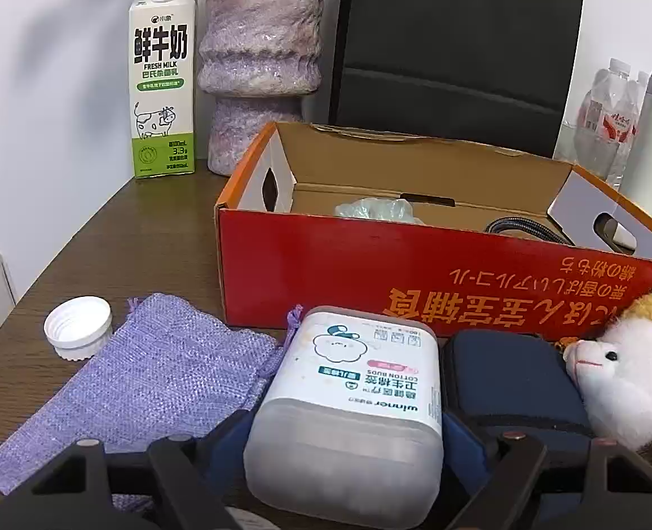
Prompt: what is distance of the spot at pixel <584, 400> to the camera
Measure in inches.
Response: 6.4in

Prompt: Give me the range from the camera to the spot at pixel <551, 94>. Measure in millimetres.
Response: 398mm

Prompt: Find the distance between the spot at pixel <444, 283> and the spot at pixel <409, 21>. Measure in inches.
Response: 12.2in

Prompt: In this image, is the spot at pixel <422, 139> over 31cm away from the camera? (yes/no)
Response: yes

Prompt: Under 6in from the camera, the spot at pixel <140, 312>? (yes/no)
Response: no

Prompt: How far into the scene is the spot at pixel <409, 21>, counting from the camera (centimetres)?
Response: 37.7cm

